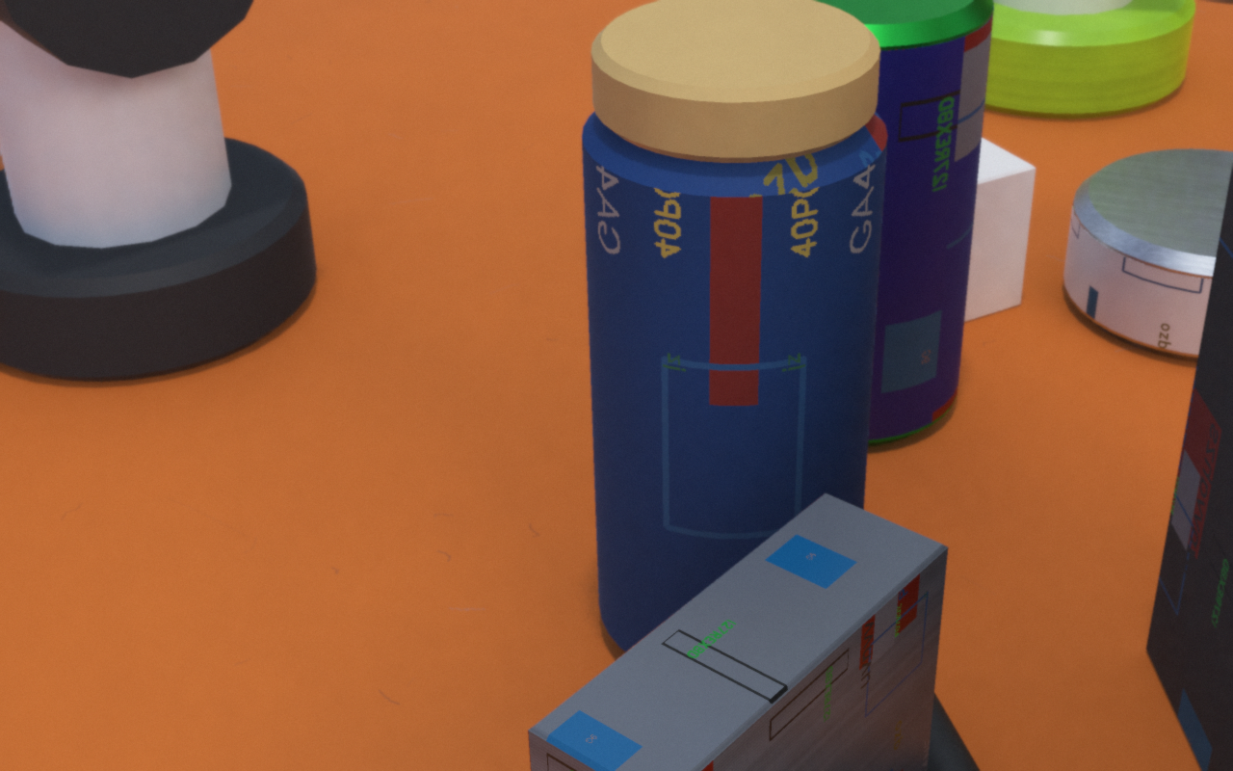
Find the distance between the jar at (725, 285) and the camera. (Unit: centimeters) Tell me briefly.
Depth: 33.5 cm.
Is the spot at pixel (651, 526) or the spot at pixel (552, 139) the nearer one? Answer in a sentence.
Pretty sure it's the spot at pixel (651, 526).
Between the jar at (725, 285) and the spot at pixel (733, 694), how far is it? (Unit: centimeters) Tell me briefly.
About 8.7 cm.
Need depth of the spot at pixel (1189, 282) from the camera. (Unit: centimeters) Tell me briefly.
Approximately 49.8 cm.
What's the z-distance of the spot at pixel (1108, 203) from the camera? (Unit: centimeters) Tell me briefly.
Somewhere near 52.6 cm.
